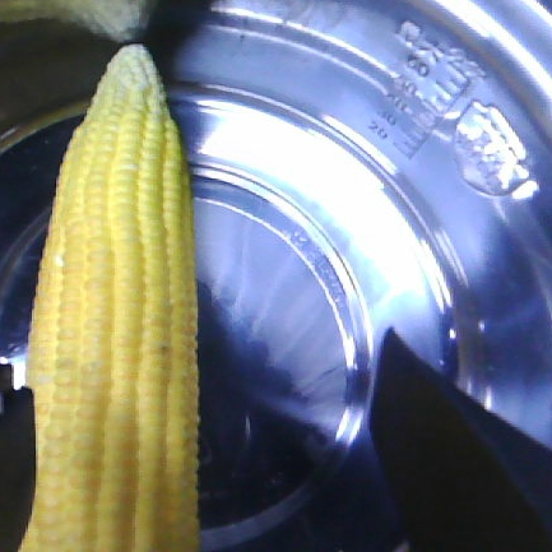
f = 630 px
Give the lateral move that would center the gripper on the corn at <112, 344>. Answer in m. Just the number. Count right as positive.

-0.02

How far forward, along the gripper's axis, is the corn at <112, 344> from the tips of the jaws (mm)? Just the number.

42

